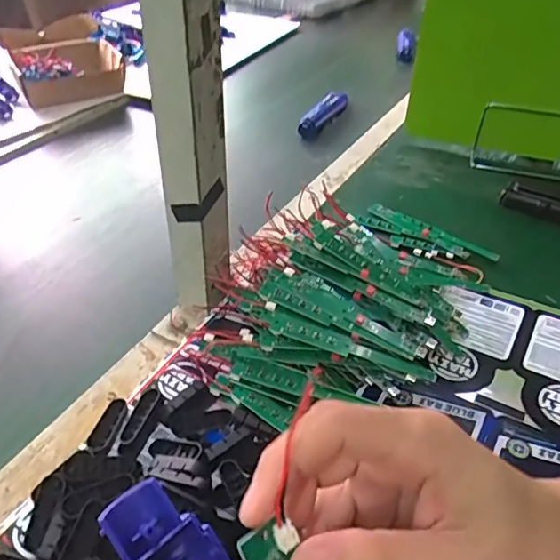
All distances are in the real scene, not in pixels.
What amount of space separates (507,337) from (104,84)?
31.29 inches

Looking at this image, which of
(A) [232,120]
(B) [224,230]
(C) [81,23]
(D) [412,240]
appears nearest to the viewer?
(B) [224,230]

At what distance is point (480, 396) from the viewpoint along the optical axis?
45.4 centimetres

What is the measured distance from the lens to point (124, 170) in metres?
0.786

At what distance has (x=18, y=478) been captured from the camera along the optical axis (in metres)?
0.403

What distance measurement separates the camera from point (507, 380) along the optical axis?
46.5 centimetres

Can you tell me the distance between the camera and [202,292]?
0.511 m

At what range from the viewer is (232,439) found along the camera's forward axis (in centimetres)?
40.4

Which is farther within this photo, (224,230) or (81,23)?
(81,23)

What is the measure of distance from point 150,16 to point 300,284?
0.240m

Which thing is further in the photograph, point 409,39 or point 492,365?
point 409,39

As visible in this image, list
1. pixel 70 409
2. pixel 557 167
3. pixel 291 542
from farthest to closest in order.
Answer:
pixel 557 167
pixel 70 409
pixel 291 542

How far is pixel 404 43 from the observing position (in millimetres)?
1265

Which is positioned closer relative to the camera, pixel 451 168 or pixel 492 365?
pixel 492 365

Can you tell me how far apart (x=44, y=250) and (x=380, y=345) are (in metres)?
0.433

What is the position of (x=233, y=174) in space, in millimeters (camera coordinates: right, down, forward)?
(-154, -348, 1779)

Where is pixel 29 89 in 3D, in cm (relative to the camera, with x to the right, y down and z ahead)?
(-42.6, -32.5, 92.0)

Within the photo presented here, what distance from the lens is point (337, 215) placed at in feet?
1.820

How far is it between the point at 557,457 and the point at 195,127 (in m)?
0.375

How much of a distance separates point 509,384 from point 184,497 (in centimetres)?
28.9

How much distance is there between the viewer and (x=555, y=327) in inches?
20.21

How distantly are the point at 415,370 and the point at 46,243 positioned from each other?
0.474m

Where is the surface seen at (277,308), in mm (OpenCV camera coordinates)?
(-2, 24, 466)
